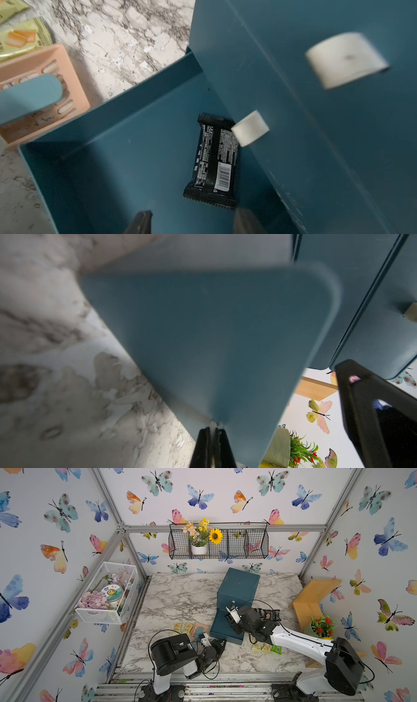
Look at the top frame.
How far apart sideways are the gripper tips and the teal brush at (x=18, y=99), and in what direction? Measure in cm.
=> 17.4 cm to the left or so.
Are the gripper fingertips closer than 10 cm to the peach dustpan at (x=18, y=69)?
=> No.
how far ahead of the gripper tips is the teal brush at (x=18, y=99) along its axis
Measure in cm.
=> Something like 12.6 cm.
